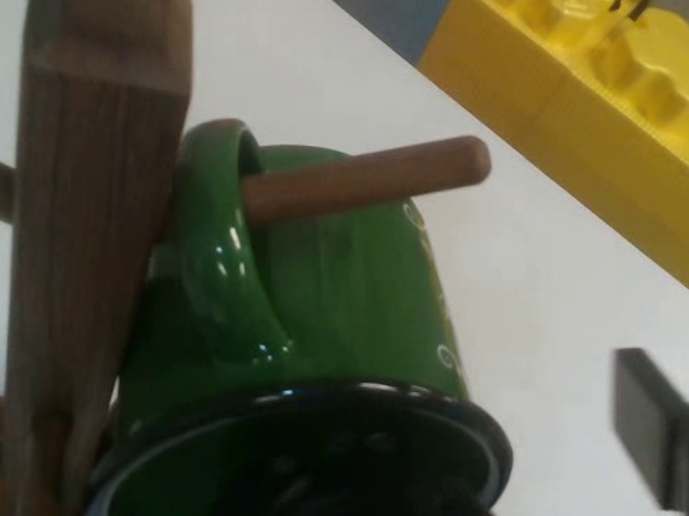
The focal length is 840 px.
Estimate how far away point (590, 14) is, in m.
0.874
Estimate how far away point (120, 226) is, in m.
0.141
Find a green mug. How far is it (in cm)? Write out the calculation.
Pixel: (292, 347)
Opposite edges: (132, 331), (502, 432)
Span in pixels = sqrt((502 - 132)^2 + (432 - 331)^2) = 384 px
Actual span ≈ 7.9 cm
Distance = focal length * actual span / span in pixels = 840 * 7.9 / 384 = 17.3 cm
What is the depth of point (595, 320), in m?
0.554
